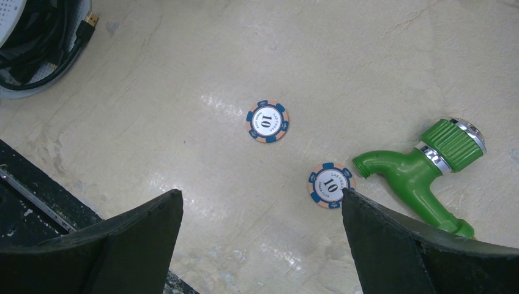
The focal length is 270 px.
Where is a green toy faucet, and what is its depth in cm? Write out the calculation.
Location: (449, 148)
Edge pixels: (408, 205), (467, 122)
Size in the image = √((467 - 408)² + (205 - 122)²) = 102 px
Actual size ≈ 7.2 cm
Distance from the camera = focal length × actual size / size in the image = 270 × 7.2 / 102 = 19.1 cm
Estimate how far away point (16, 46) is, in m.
0.295
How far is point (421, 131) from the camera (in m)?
0.224
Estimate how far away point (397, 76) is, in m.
0.231
